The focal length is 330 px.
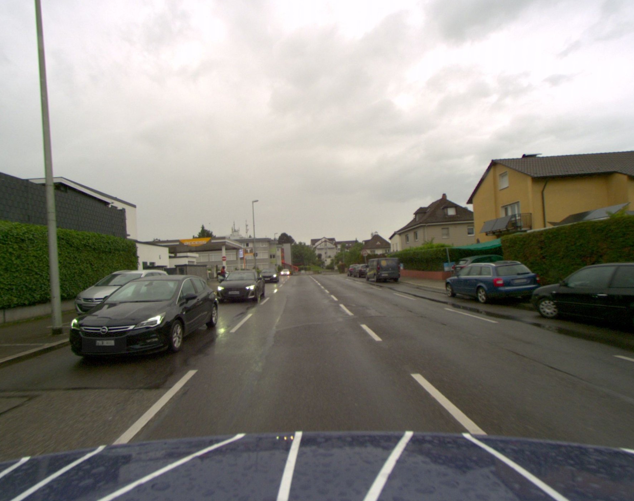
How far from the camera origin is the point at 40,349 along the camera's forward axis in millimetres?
6449

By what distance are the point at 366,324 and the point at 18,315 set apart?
10781 millimetres

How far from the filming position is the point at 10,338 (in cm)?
763

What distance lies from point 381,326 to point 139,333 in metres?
5.95

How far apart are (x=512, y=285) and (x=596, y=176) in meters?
19.9

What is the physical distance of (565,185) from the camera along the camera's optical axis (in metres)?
24.5

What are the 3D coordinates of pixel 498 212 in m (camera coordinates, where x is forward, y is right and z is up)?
(28.71, 15.19, 3.05)

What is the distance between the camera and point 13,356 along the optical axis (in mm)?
5982

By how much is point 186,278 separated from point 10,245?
15.9 meters

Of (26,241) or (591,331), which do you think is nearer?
(591,331)

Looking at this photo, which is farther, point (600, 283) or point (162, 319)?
point (600, 283)

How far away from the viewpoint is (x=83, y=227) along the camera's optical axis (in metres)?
13.6

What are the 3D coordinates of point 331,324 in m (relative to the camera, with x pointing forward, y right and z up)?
(9.17, 0.37, -2.11)

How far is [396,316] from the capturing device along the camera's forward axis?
10222 mm

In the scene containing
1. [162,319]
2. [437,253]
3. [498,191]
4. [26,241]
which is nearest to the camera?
[162,319]

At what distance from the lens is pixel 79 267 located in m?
12.0

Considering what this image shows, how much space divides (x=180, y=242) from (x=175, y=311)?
3475 cm

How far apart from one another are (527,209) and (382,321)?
2152 centimetres

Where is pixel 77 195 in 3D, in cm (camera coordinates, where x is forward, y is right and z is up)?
(1394, -1061, 240)

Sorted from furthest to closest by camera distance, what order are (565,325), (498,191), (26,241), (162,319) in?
1. (498,191)
2. (26,241)
3. (565,325)
4. (162,319)

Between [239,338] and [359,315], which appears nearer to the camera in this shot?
[239,338]

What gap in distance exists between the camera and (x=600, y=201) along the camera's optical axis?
24.6m

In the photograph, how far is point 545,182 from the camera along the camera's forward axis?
24.5 metres
